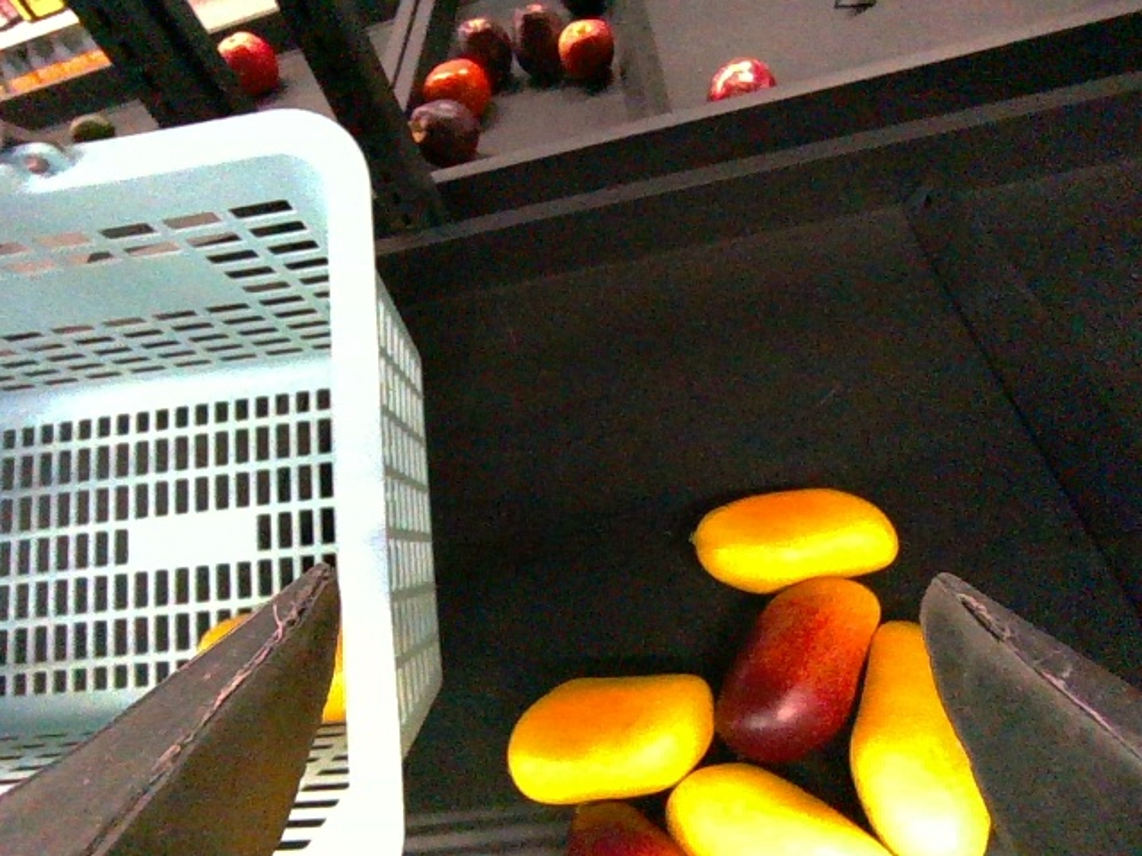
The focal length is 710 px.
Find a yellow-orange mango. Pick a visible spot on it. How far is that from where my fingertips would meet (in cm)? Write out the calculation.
Where the fingertips would meet: pixel (627, 596), depth ≈ 10.0 cm
Yellow-orange mango: pixel (768, 543), depth ≈ 42.7 cm
Ahead = object depth - fingertip depth = 42.7 - 10.0 = 32.7 cm
Right of the fingertips ≈ 11.0 cm
Down from the fingertips ≈ 4.1 cm
Straight-line distance = √(ahead² + right² + down²) = √(32.7² + 11.0² + 4.1²) = 34.7 cm
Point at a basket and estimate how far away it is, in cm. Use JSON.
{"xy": [211, 405], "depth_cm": 46.4}
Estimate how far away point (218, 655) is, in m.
0.078
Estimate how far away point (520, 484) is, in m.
0.523
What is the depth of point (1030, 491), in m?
0.461
